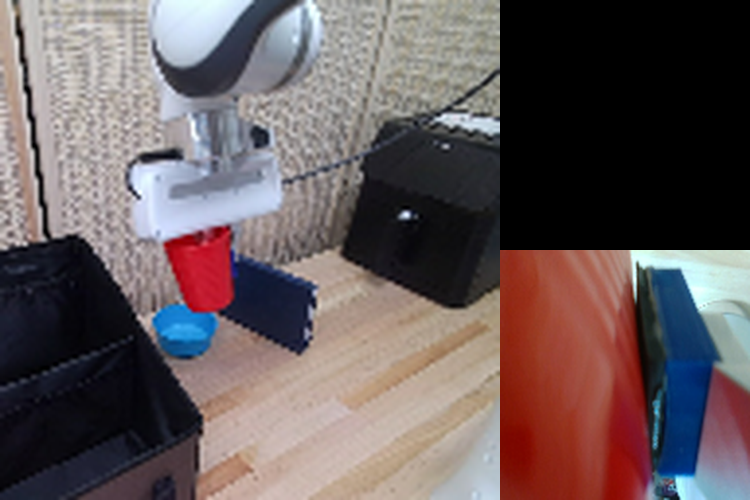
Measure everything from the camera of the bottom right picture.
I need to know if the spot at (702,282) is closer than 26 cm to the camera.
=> no
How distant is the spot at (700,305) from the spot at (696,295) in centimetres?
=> 1.5 cm
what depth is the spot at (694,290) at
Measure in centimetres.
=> 37.8 cm
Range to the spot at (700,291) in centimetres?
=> 38.4 cm
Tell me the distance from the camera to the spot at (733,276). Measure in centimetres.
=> 36.5 cm
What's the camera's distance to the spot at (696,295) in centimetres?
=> 38.4 cm
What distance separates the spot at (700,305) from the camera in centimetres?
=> 39.1 cm
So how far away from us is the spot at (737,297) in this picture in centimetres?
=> 38.7 cm
